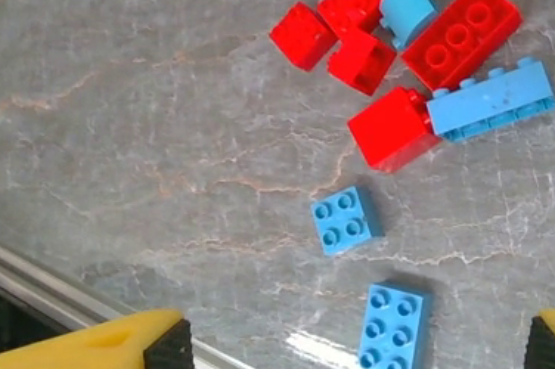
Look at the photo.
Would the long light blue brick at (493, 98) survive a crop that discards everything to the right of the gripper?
no

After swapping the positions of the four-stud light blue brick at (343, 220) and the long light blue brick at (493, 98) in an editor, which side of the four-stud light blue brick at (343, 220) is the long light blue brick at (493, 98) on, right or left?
left

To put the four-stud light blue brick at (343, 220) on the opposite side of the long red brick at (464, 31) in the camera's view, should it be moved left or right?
right

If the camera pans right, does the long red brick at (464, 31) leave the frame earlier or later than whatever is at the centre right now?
later

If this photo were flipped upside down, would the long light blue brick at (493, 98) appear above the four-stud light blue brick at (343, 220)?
no

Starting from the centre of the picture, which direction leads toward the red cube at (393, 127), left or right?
right

